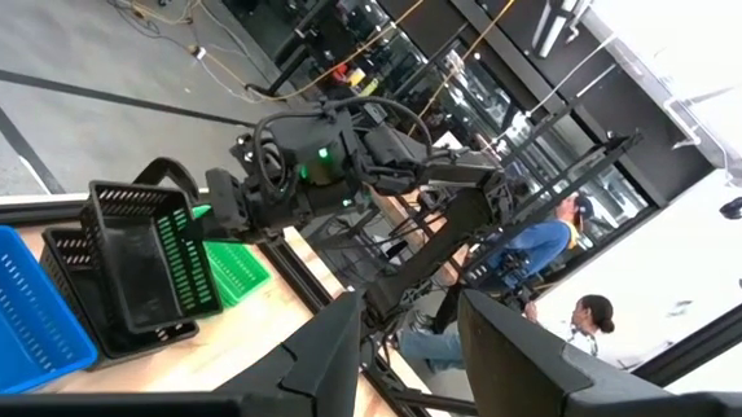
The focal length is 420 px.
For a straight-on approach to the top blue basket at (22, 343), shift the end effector 32 cm left and 16 cm down.
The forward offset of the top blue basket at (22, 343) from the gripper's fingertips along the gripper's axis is 22 cm.
